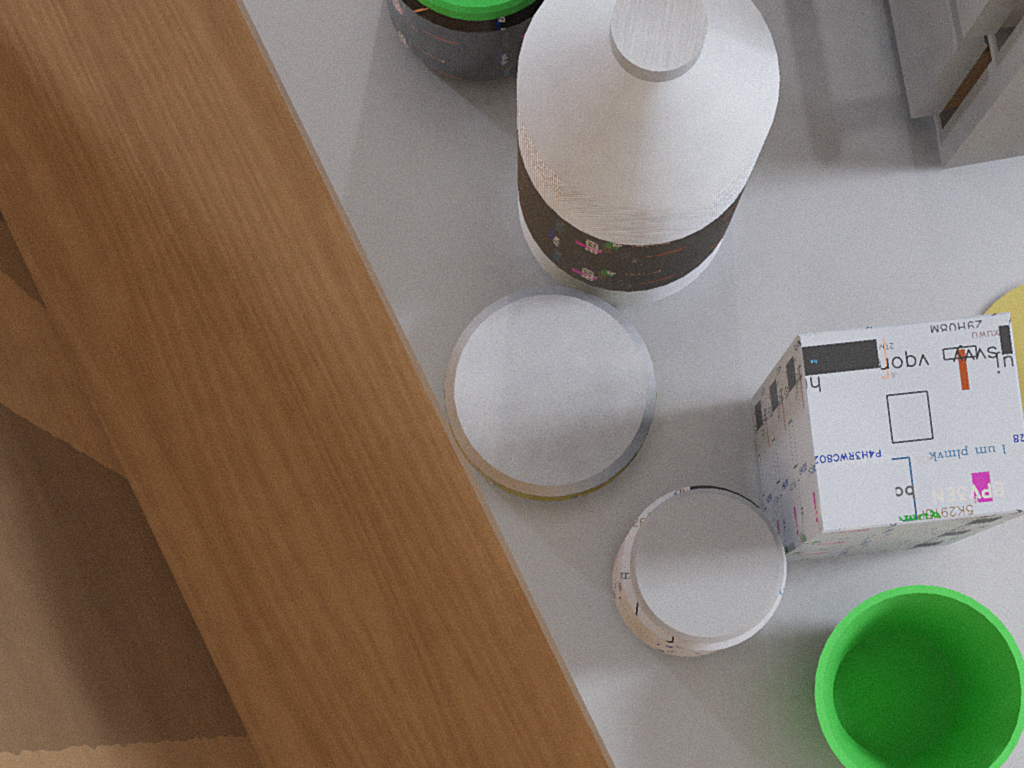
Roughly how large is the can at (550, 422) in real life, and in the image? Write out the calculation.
Physical size ≈ 8.6 cm
Endpoints: (550, 286), (550, 500)
Size in the image = 500 - 286 = 214 px
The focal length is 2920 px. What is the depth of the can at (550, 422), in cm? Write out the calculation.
Depth = focal length · physical size / size in the image = 2920 · 8.6 / 214 = 117.3 cm
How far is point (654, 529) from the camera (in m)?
1.060
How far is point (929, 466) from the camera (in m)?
0.992
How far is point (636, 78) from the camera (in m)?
0.915
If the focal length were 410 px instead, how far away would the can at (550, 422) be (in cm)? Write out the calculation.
Depth = focal length · physical size / size in the image = 410 · 8.6 / 214 = 16.5 cm
